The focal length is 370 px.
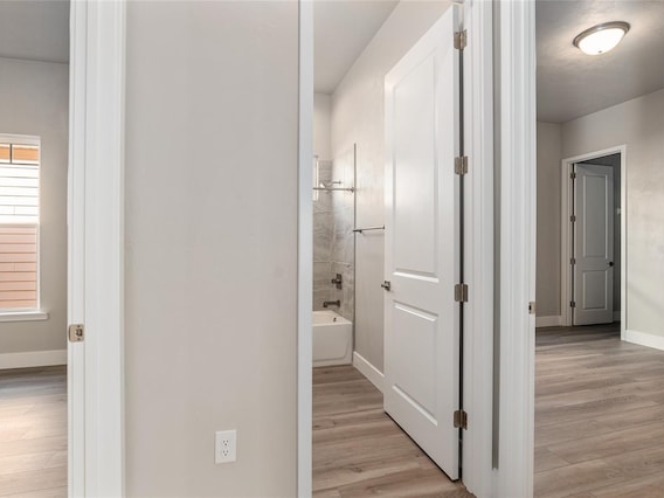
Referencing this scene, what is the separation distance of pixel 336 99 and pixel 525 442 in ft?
12.5

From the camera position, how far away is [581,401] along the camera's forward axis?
9.02 feet

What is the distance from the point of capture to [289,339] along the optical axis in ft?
4.84

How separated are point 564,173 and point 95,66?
5.54 meters

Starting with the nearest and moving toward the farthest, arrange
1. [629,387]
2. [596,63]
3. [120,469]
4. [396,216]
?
1. [120,469]
2. [396,216]
3. [629,387]
4. [596,63]

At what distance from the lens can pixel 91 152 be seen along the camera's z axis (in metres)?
1.21

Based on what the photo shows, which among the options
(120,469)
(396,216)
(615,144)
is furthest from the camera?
(615,144)

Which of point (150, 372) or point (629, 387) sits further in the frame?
point (629, 387)

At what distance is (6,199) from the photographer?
5.37 feet

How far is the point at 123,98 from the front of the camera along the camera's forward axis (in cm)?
127

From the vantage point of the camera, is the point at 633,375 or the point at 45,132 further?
the point at 633,375

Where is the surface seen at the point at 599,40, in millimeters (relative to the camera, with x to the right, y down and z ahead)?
(2015, -1576, 2865)

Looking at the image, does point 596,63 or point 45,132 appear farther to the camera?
point 596,63

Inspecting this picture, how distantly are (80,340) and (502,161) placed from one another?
1788 mm

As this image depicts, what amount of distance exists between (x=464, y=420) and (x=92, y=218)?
5.97ft

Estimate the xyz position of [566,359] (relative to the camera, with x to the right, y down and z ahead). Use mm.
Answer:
(2317, 1093, 3749)

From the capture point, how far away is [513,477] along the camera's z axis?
161 cm

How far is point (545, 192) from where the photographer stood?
511 cm

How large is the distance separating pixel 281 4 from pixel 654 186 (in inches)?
156

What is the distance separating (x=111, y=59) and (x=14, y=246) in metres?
0.96

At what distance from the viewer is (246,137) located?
1419mm

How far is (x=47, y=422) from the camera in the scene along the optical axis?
181 cm

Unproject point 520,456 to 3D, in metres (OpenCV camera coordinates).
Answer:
(0.79, 0.87, 1.59)
